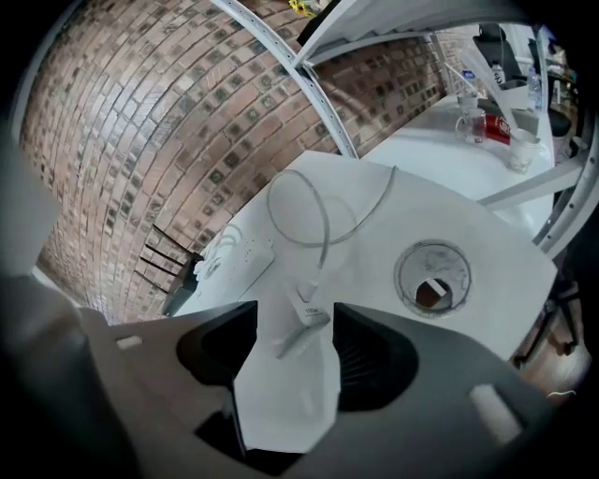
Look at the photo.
Query: How far back from the lens is the point at [300, 199]? Measure in cm. Return JSON.
Result: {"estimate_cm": 27.5}
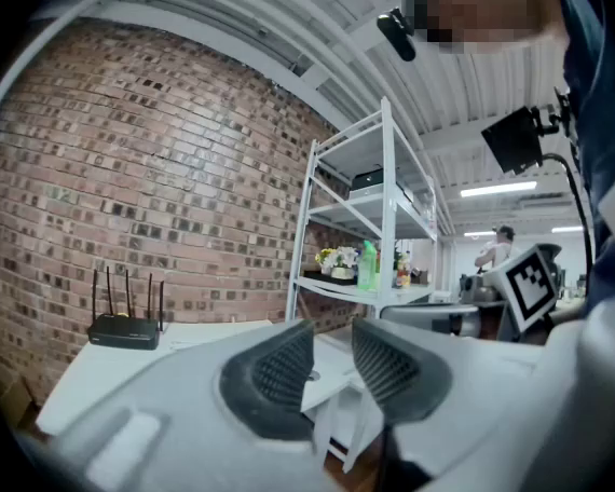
Query: How far back from the lens is the point at [302, 249]? Measure in cm. Return JSON.
Result: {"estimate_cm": 104.8}
